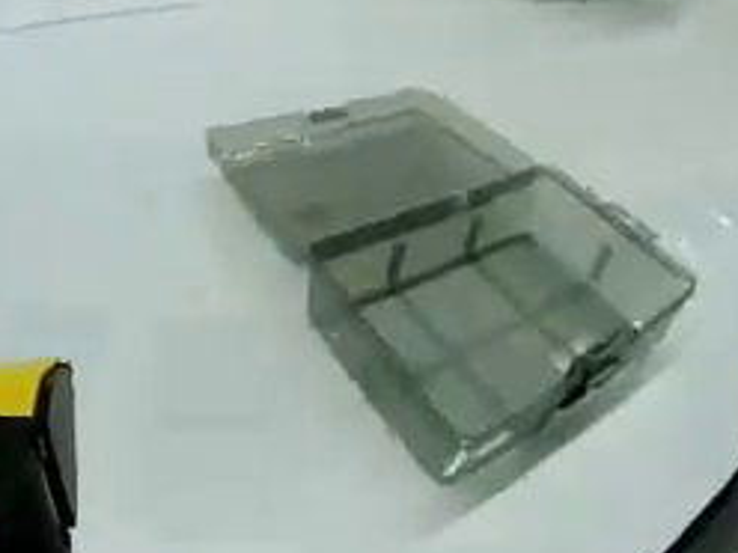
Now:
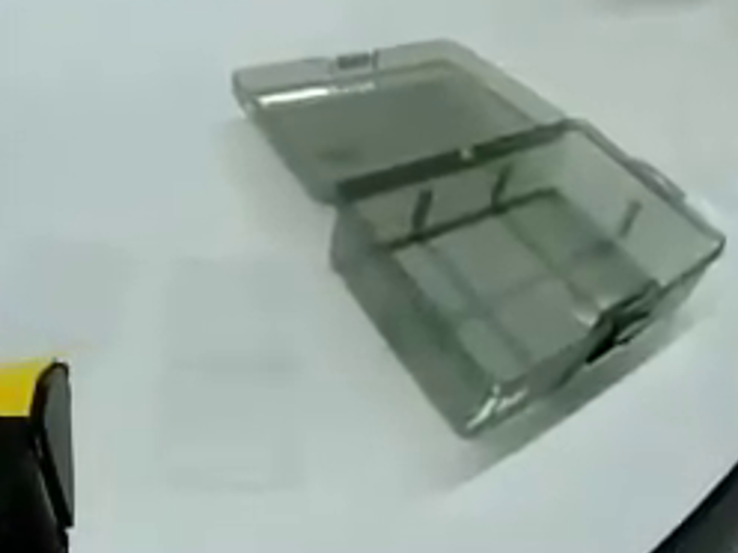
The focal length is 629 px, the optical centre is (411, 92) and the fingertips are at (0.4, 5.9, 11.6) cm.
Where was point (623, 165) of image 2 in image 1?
[593, 209]
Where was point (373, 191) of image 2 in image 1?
[345, 250]
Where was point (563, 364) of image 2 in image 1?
[539, 410]
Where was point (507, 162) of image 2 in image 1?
[478, 211]
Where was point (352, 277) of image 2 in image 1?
[329, 332]
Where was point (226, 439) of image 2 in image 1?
[209, 493]
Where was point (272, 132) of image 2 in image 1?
[246, 191]
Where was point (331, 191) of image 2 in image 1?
[305, 251]
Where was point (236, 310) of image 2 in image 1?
[215, 368]
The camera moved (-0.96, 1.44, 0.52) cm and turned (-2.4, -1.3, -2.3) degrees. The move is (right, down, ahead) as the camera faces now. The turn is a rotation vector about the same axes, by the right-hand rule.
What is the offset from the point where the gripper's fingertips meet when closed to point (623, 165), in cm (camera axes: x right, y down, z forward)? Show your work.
Match in image 1: (593, 209)
Lens distortion: too large to triangulate
Depth by eye ≈ 32.3 cm
Right of the camera ≈ 11.4 cm
Down from the camera ≈ 3.9 cm
From the fingertips = (right, down, depth) − fingertips = (11.4, 3.9, 32.3) − (0.4, 5.9, 11.6) = (11.0, -2.0, 20.7) cm
Would the fingertips close on that exact spot? no
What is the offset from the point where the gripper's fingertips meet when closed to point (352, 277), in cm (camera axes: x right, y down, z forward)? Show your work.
Match in image 1: (329, 332)
Lens distortion: too large to triangulate
Depth by eye ≈ 26.3 cm
Right of the camera ≈ -2.6 cm
Down from the camera ≈ 8.0 cm
From the fingertips = (right, down, depth) − fingertips = (-2.6, 8.0, 26.3) − (0.4, 5.9, 11.6) = (-3.0, 2.1, 14.7) cm
Would the fingertips close on that exact spot? no
